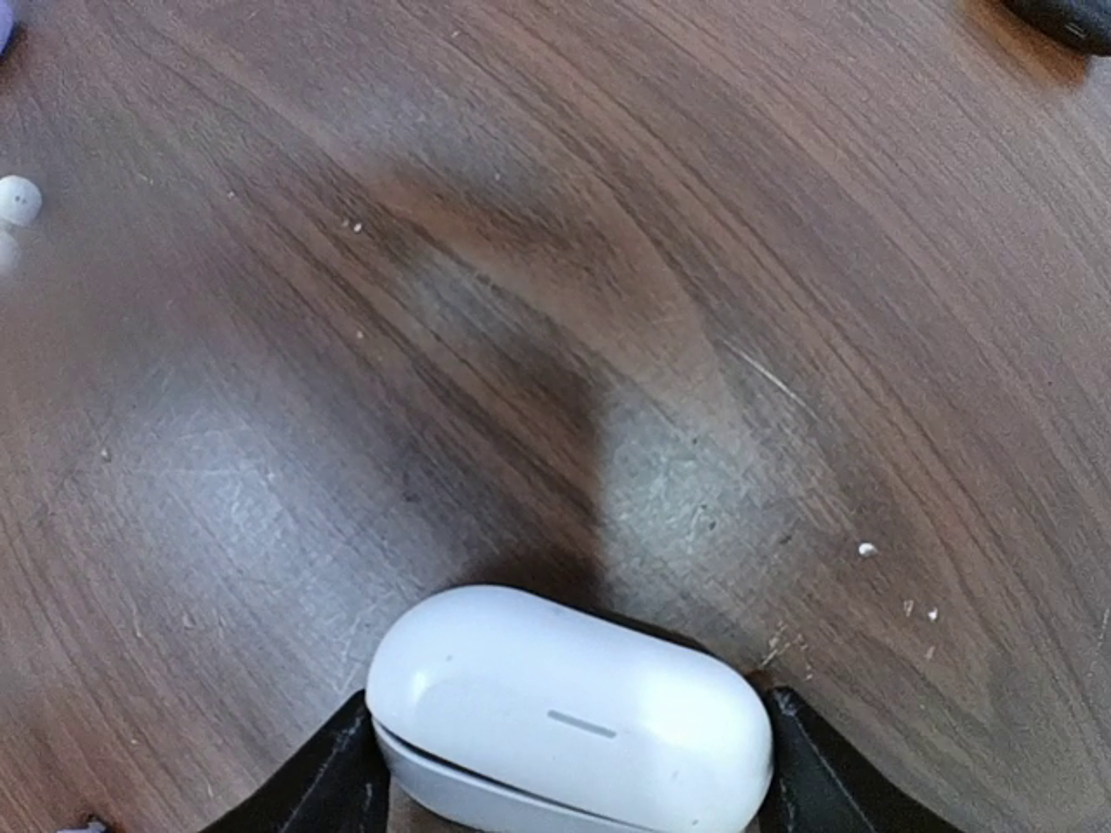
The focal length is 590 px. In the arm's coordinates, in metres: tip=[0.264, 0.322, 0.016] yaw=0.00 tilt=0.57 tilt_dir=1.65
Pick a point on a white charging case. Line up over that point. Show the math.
White charging case: at (530, 715)
Where the gripper would land: (573, 727)
Error right in the image ≈ -0.005 m
Error up in the image ≈ 0.010 m
Image right, in the arm's axes = (cos(yaw), sin(yaw)) = (cos(0.00), sin(0.00)) = (1.000, 0.000)
Image up, in the arm's axes = (-sin(yaw), cos(yaw)) = (0.000, 1.000)
Move = error right · image right + error up · image up = -0.005 · (1.000, 0.000) + 0.010 · (0.000, 1.000) = (-0.005, 0.010) m
New position = tip + move = (0.264, 0.322) + (-0.005, 0.010) = (0.259, 0.332) m
Distance to move = √((-0.005)² + 0.010²) = 0.011 m
Already lined up (within 0.02 m)? 0.011 < 0.02, so yes
